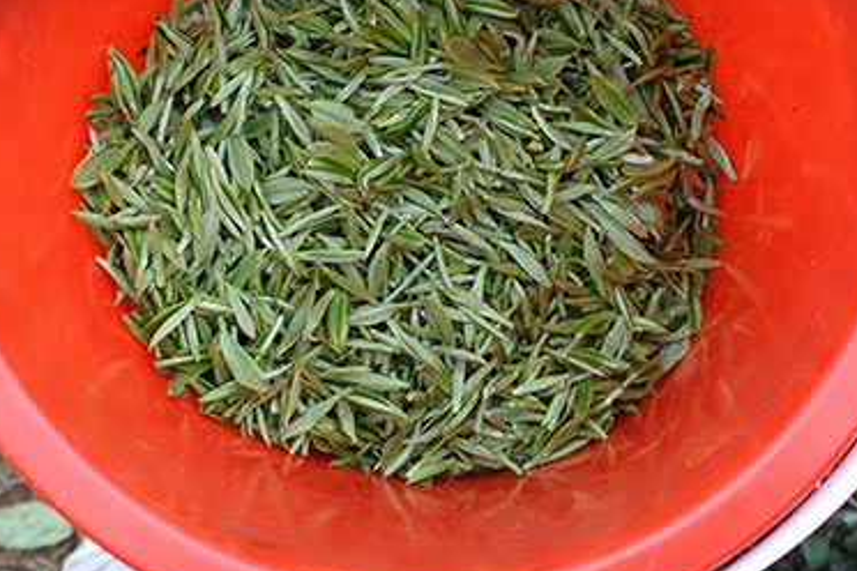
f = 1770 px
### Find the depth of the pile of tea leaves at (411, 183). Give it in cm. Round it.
57 cm

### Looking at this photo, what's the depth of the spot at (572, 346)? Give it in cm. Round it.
55 cm

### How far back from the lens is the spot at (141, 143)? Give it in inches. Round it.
22 in

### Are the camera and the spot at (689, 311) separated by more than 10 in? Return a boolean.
true

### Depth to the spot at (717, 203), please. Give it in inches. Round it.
23 in

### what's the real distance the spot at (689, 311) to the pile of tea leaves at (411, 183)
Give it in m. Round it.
0.10 m

